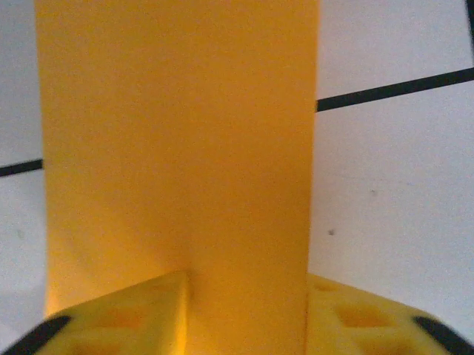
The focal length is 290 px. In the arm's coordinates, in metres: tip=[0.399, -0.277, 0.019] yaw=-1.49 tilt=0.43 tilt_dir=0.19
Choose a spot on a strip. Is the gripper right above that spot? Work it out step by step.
Strip: pixel (441, 81)
Spot straight below the gripper: (240, 281)
Offset right in the picture ≈ 0.066 m
Offset up in the picture ≈ 0.066 m
Picture right, in the arm's axes = (cos(yaw), sin(yaw)) = (cos(-1.49), sin(-1.49)) = (0.081, -0.997)
Picture up, in the arm's axes = (-sin(yaw), cos(yaw)) = (0.997, 0.081)
Move = offset right × picture right + offset up × picture up = 0.066 × (0.081, -0.997) + 0.066 × (0.997, 0.081) = (0.071, -0.060) m
Target = tip + move = (0.399, -0.277) + (0.071, -0.060) = (0.470, -0.337) m
Length of the move = √(0.071² + (-0.060)²) = 0.093 m
Lined up (within 0.02 m)? 0.093 ≥ 0.02, so no
